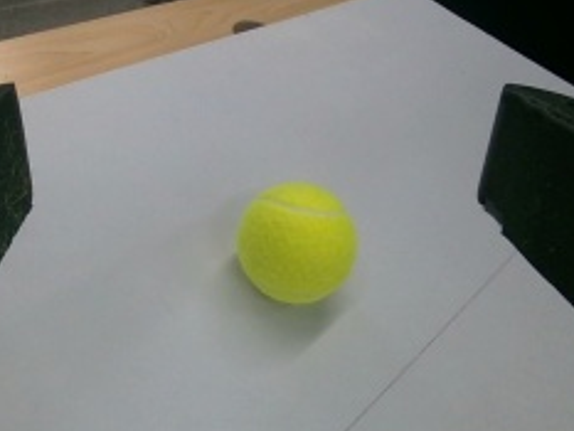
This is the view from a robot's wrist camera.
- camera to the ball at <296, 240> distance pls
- 27.0 cm.
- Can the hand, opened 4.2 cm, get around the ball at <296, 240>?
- Nope.
